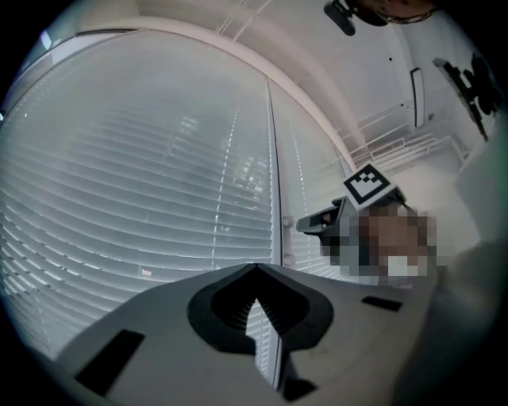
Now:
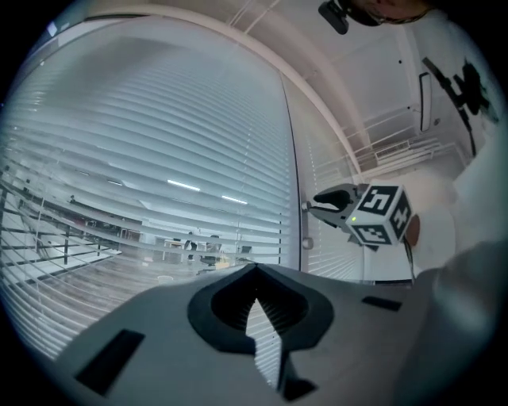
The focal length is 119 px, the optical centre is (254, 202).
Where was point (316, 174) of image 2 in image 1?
[304, 178]
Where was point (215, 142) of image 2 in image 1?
[192, 158]
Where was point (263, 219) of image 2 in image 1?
[242, 231]
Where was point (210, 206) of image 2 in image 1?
[187, 223]
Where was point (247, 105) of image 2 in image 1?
[229, 114]
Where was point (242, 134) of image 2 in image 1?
[222, 146]
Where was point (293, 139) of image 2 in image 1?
[279, 145]
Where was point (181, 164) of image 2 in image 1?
[159, 184]
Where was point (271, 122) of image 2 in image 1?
[255, 130]
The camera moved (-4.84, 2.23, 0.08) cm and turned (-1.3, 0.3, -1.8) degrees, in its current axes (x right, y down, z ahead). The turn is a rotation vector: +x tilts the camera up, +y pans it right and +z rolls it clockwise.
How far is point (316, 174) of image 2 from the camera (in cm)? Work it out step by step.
Same point in image 1: (304, 178)
Lens distortion: small
Corrected for the turn = (304, 178) rotated by (1.3, -0.3, 1.8) degrees = (304, 177)
Parallax in x = 304 - 316 = -12 px
Pixels from centre = 304 - 254 = 50 px
Depth = (focal length * move right - pixels from centre * move ahead) / parallax = (119 * (-4.84) - 50 * 0.08) / (-12) = (-575.96 - 4) / (-12) = -579.96 / (-12) = 48.3 cm
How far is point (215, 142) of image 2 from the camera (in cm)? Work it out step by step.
Same point in image 1: (192, 158)
Lens distortion: too large to triangulate
Depth by eye: about 22.9 cm
